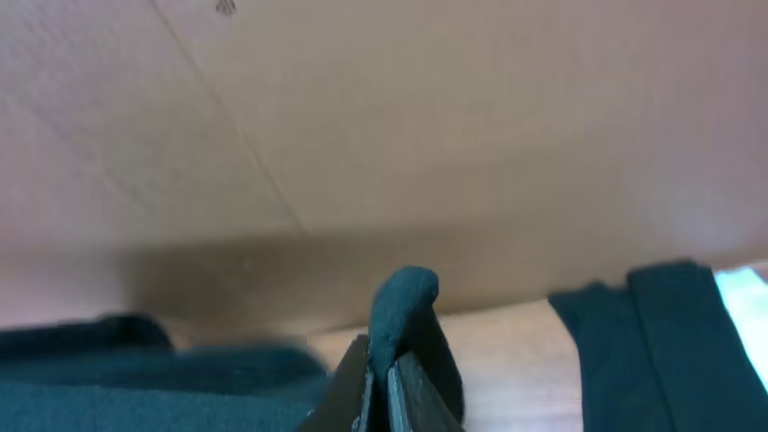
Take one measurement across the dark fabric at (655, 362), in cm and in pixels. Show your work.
Real span ≈ 20.3 cm
Edges: (583, 382), (739, 340)
Span in the image = √((739 − 583)² + (382 − 340)²) = 162 px
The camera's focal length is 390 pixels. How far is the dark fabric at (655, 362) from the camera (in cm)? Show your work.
Depth = focal length × real span ÷ span in the image = 390 × 20.3 ÷ 162 = 48.9 cm
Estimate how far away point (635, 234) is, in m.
0.542
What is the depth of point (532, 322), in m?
0.618
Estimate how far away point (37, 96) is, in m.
0.327
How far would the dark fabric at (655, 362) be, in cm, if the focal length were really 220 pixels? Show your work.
Depth = focal length × real span ÷ span in the image = 220 × 20.3 ÷ 162 = 27.6 cm
